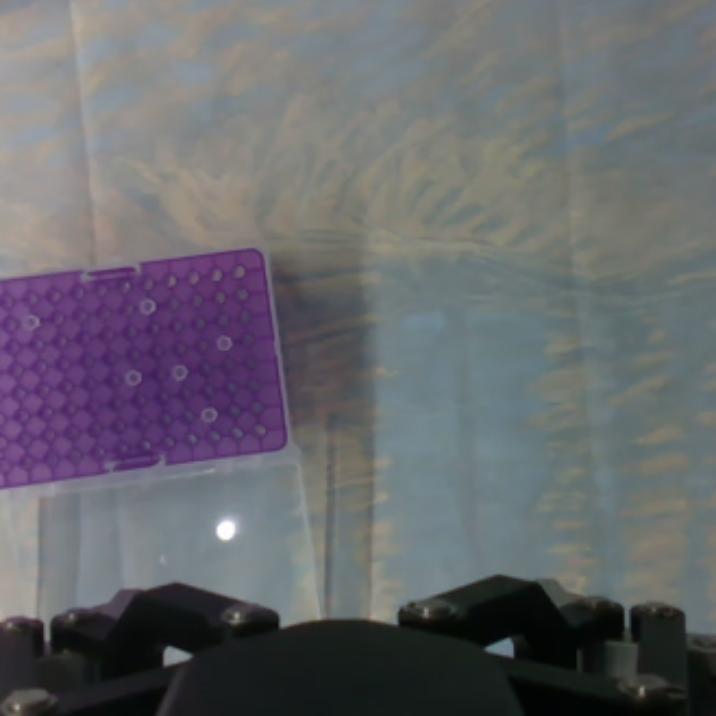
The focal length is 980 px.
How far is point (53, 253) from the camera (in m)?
0.422
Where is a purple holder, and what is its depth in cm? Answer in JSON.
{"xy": [120, 358], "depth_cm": 37.7}
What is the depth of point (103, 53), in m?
0.422
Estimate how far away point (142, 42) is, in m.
0.423
